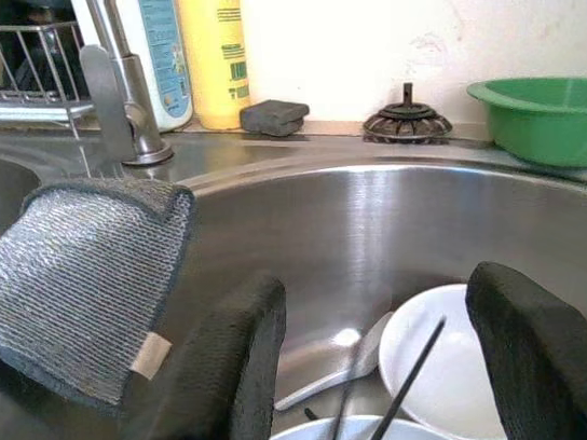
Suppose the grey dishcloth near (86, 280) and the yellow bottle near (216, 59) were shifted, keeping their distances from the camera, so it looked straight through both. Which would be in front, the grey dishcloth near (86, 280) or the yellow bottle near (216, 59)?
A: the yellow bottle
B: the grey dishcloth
B
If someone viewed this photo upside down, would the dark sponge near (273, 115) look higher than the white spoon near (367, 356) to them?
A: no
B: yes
A
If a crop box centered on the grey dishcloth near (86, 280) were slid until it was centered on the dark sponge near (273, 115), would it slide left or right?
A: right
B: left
A
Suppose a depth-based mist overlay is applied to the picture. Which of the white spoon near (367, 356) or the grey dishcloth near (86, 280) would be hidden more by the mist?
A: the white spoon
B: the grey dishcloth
A
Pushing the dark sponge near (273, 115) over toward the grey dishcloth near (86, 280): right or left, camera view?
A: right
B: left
B
